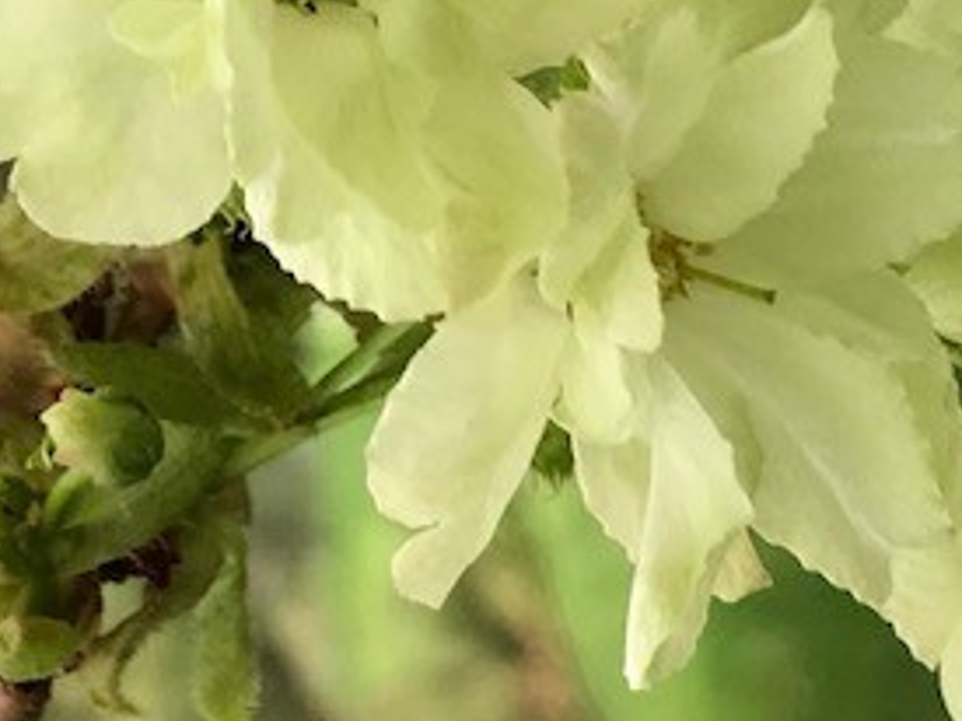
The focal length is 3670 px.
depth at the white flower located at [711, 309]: 223 millimeters
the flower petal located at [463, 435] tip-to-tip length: 19 millimeters
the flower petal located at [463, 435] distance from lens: 215 millimeters
